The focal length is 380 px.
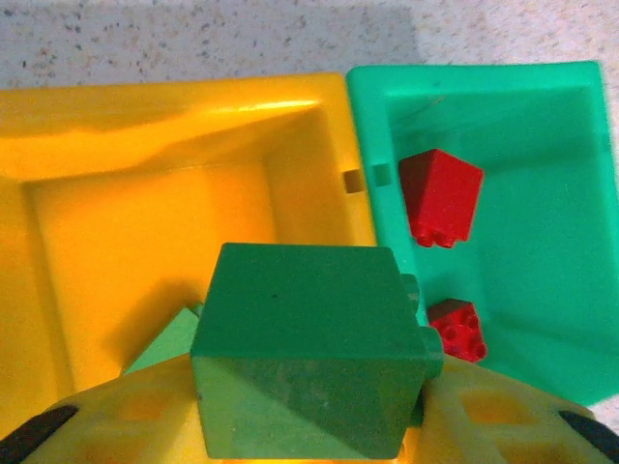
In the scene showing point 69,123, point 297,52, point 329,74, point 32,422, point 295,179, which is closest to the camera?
point 32,422

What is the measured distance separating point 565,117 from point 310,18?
0.438 feet

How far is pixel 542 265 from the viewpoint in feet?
0.64

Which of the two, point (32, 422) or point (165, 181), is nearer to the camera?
point (32, 422)

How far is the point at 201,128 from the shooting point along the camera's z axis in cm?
12.2

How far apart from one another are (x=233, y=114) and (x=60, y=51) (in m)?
0.10

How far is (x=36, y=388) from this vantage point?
120 mm

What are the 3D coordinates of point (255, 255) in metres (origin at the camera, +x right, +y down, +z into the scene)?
(-0.012, 0.005, 0.083)

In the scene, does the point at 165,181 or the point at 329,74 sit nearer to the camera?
the point at 329,74

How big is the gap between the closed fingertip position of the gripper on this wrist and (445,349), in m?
0.13

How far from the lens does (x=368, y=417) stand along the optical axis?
71 mm

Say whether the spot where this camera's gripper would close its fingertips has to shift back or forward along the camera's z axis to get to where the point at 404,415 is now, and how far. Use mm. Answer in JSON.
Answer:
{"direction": "back", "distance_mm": 23}

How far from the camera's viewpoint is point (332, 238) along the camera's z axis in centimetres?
13.4

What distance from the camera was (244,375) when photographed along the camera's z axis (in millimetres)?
64

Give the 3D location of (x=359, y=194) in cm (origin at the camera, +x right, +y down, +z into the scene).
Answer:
(1.6, -1.2, 12.2)

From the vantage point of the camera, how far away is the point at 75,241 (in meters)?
0.15

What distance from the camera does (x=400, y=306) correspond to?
0.240 ft

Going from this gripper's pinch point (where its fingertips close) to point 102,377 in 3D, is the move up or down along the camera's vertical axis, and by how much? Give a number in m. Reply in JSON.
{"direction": "down", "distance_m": 0.027}

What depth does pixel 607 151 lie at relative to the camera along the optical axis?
0.528 feet

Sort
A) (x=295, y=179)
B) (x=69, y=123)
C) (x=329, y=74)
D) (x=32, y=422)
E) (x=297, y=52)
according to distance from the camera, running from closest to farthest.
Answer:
(x=32, y=422), (x=69, y=123), (x=329, y=74), (x=295, y=179), (x=297, y=52)

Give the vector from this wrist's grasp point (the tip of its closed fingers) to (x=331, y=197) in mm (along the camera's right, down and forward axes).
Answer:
(6, -46, 35)

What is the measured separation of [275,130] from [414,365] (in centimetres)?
10.2

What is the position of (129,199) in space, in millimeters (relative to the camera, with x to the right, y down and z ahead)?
(-79, -14, 163)

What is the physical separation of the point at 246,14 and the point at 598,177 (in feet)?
0.59

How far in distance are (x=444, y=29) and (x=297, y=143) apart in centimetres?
15.0

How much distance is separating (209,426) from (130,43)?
170 millimetres
